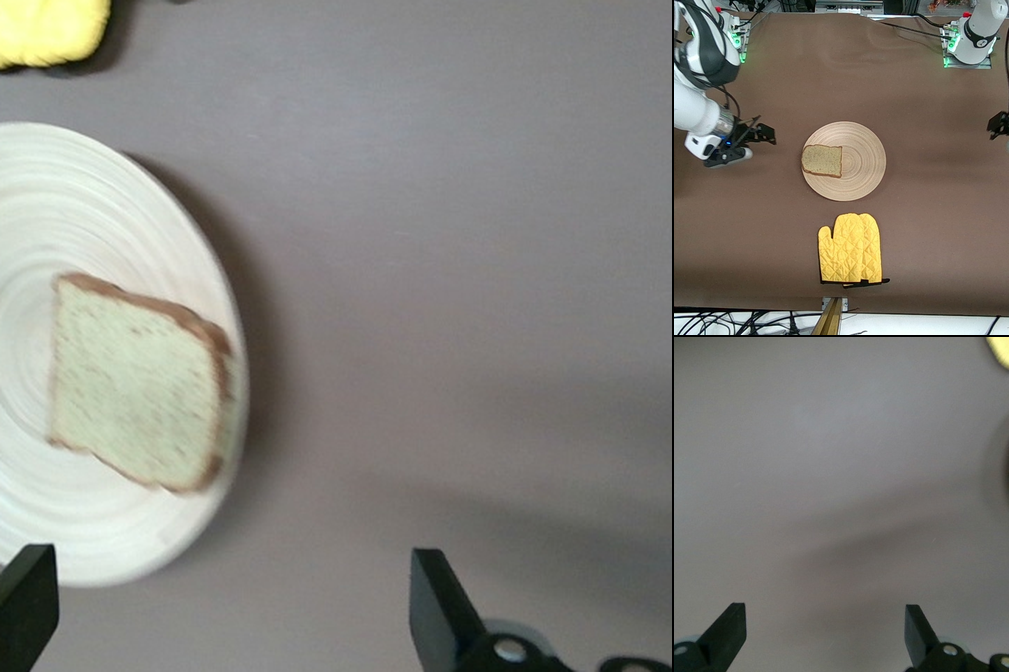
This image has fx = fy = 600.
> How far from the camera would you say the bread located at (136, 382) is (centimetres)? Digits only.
34.0
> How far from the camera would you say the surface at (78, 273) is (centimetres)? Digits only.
37.2
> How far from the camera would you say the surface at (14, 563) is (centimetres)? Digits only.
12.9
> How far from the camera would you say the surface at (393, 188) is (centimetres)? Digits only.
33.2
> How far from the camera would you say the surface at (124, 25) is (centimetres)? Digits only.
35.9
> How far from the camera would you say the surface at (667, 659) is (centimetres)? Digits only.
32.9
